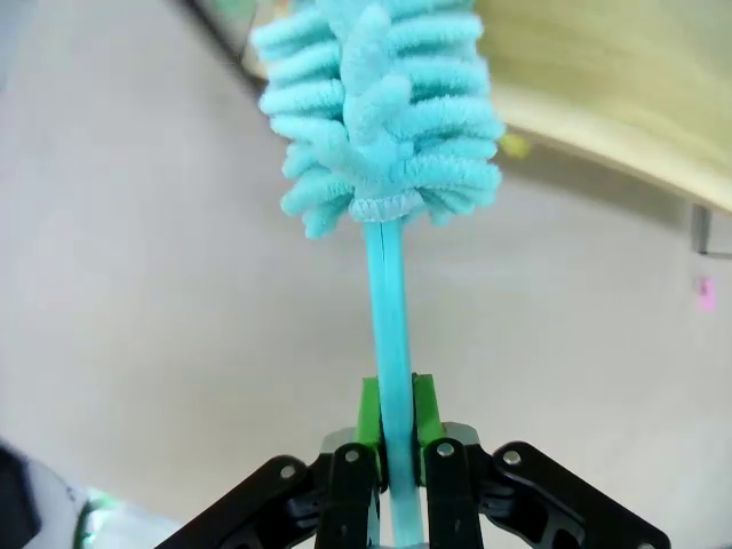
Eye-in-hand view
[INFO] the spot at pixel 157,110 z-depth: 322 millimetres
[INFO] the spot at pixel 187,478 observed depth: 362 millimetres
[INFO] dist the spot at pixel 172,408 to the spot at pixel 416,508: 315 millimetres
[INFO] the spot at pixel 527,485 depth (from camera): 87 millimetres
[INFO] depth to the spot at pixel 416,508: 119 millimetres
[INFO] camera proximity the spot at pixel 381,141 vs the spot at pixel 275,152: the spot at pixel 381,141
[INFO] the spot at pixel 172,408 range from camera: 354 millimetres
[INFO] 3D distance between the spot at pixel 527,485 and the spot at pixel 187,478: 386 millimetres
